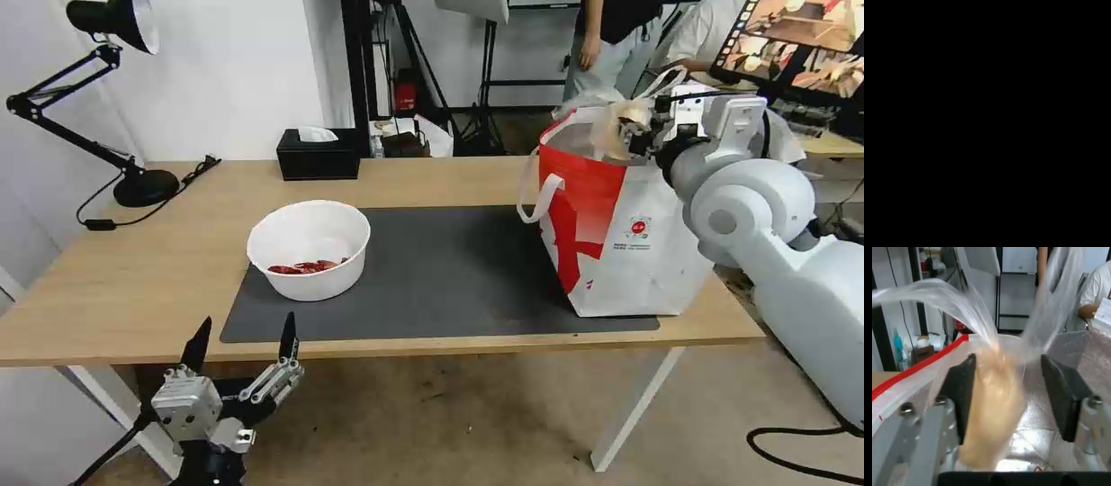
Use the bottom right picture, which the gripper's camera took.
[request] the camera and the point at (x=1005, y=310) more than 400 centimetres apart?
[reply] No.
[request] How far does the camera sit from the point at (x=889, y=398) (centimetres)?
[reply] Roughly 16.2 centimetres.
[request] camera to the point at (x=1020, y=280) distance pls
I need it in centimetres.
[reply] Roughly 261.0 centimetres.
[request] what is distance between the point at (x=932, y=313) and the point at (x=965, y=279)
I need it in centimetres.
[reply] Roughly 117.7 centimetres.
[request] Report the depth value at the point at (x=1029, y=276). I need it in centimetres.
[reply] Roughly 257.8 centimetres.
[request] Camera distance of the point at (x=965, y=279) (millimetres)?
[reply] Roughly 2530 millimetres.
